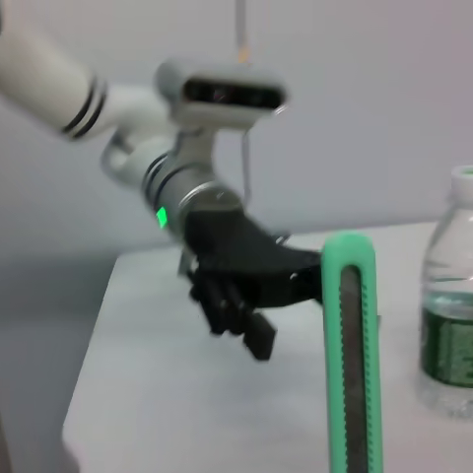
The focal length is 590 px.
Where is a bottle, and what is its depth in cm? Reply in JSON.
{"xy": [465, 297], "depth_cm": 40.6}
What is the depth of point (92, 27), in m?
0.778
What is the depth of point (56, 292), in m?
0.883
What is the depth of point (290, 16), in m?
0.771
